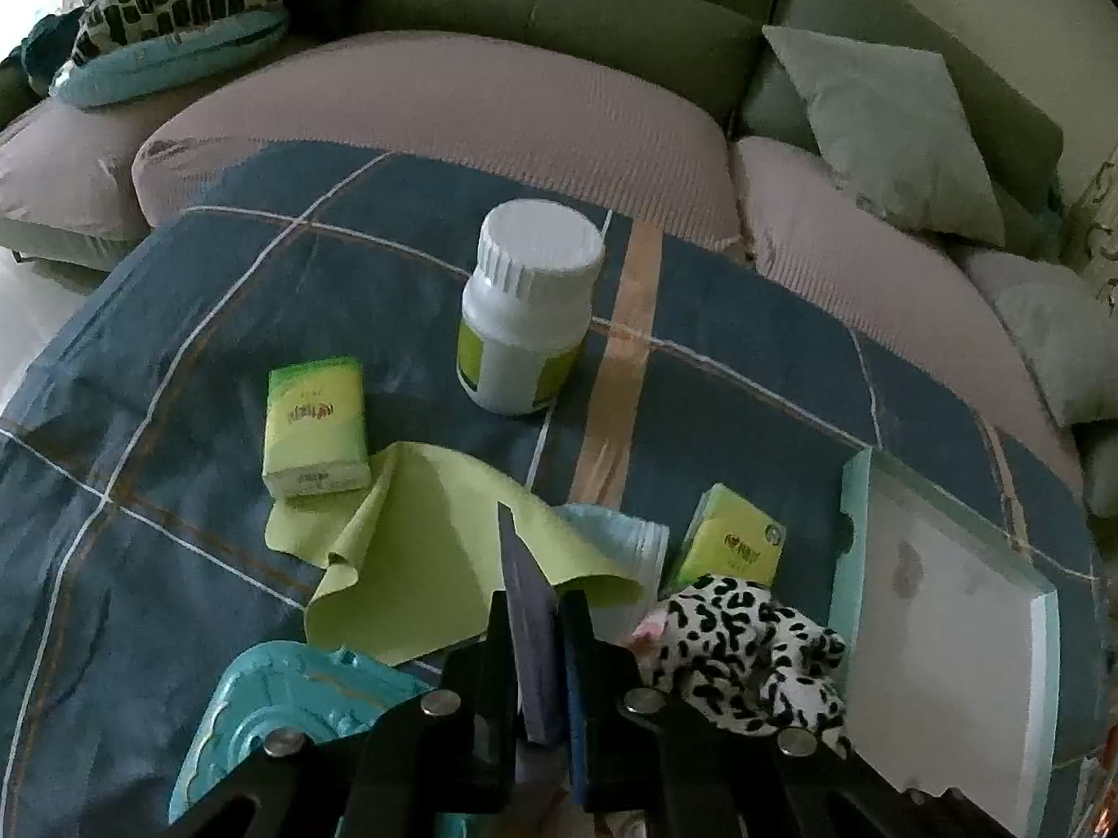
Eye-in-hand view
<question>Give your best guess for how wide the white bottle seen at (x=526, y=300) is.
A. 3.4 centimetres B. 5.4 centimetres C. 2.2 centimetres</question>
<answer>B</answer>
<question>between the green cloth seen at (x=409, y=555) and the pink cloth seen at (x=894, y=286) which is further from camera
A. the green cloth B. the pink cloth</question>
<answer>B</answer>
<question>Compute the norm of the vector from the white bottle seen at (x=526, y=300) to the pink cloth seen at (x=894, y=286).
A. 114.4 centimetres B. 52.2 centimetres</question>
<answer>B</answer>
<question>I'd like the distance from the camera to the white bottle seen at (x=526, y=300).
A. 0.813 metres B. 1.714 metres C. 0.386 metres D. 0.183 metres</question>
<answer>D</answer>
